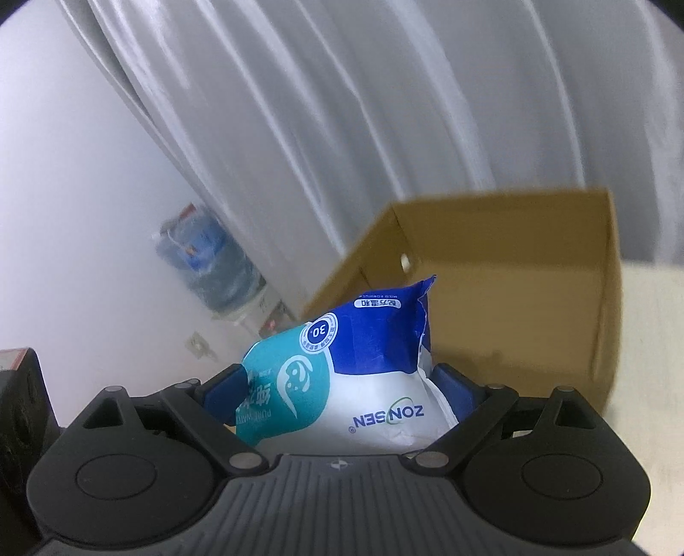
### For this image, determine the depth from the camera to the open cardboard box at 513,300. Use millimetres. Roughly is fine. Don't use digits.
three hundred thirty-one millimetres

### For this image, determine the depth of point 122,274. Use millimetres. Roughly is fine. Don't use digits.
nine hundred thirty-two millimetres

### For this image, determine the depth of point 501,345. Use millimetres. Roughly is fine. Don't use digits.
three hundred millimetres

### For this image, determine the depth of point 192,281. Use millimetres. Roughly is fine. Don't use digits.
one thousand sixty-three millimetres

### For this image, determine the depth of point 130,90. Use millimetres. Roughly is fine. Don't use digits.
seven hundred thirteen millimetres

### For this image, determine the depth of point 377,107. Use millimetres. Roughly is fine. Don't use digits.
four hundred seventy-seven millimetres

